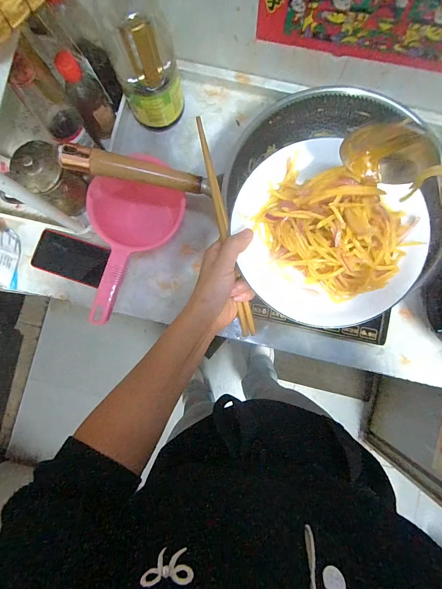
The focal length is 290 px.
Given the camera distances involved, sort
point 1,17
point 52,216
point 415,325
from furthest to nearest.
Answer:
point 415,325, point 52,216, point 1,17

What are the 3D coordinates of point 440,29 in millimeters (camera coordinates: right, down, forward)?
(304, -368, 406)

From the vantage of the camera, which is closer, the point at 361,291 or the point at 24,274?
the point at 361,291

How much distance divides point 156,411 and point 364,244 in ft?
0.862

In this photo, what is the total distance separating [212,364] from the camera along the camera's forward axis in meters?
1.246

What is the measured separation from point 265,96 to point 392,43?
212mm

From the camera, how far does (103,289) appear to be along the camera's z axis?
0.457m

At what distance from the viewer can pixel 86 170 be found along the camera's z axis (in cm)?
39.9

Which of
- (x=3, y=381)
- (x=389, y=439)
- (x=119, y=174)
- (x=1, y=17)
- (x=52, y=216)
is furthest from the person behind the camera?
(x=3, y=381)

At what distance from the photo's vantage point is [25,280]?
1.809 feet

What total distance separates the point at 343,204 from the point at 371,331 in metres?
0.293

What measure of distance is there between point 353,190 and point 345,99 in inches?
10.58

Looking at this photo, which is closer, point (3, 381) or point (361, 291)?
point (361, 291)

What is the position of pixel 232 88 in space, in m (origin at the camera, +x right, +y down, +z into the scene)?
(0.022, -0.401, 0.571)

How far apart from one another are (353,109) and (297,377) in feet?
3.455

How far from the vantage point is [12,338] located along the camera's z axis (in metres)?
1.370

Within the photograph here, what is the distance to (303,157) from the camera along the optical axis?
315 mm

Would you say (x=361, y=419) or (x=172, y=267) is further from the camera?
(x=361, y=419)

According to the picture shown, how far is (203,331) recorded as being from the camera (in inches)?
11.91

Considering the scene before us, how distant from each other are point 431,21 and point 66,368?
1.510m

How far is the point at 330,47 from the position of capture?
46.3 cm

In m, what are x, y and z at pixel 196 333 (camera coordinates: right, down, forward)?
(-0.025, 0.040, 0.300)

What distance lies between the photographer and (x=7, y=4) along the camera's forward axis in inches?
9.48
